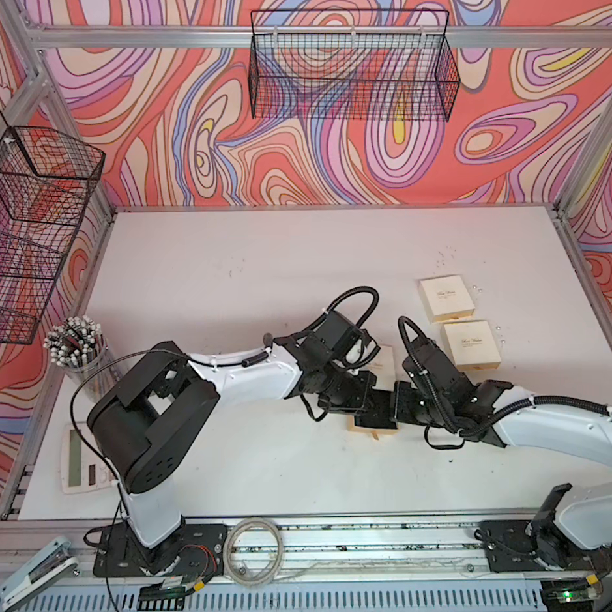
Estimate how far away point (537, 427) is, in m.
0.56
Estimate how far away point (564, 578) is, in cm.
73.4
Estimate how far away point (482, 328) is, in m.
0.97
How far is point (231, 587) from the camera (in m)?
0.72
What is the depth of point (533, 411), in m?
0.57
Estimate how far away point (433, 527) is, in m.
0.78
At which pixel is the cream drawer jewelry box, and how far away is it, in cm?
(447, 297), 101.6 cm
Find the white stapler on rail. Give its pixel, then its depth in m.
(58, 562), 0.712 m
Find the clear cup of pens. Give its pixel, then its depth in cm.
(79, 345), 77.5 cm
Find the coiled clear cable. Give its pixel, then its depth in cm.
(253, 521), 75.6 cm
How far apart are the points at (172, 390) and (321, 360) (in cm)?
25.7
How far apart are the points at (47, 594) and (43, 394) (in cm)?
36.7
